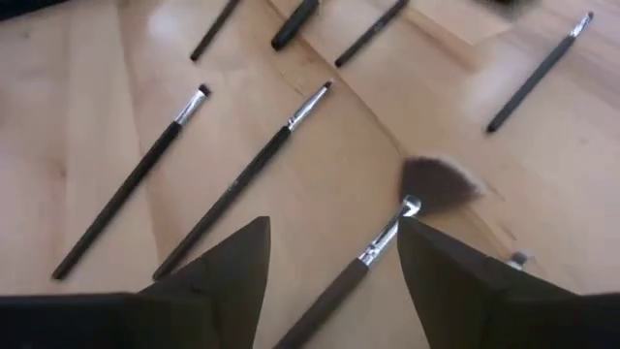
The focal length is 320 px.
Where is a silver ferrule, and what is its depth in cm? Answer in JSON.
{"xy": [412, 205], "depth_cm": 15.0}
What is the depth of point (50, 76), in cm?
25.6
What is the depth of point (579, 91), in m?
0.181
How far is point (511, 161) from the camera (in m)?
0.159
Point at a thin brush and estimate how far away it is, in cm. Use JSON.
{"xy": [153, 154], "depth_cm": 18.8}
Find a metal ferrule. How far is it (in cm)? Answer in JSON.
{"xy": [188, 111], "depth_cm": 20.8}
